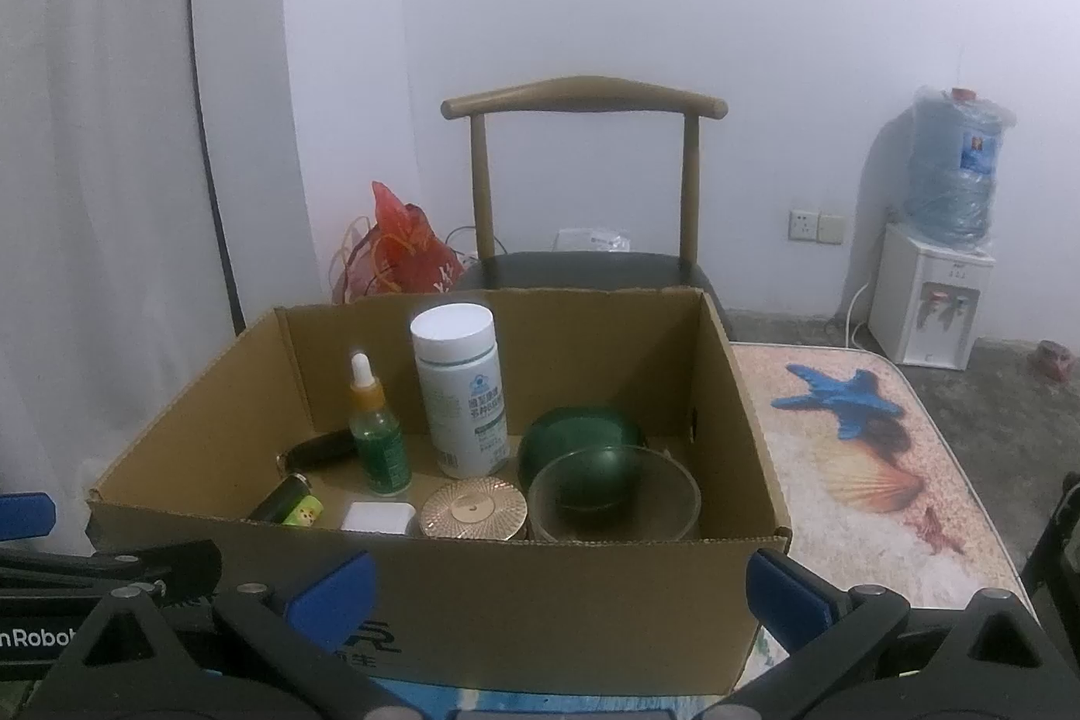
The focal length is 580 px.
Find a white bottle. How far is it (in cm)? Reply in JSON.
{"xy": [464, 389], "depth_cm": 34.2}
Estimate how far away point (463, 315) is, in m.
0.35
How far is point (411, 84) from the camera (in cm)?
145.9
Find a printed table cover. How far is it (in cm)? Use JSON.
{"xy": [863, 461], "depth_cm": 38.2}
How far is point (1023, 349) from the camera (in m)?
1.49
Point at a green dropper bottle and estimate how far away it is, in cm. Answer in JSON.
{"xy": [379, 428], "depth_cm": 34.4}
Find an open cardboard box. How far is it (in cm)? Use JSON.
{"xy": [569, 608], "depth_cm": 20.7}
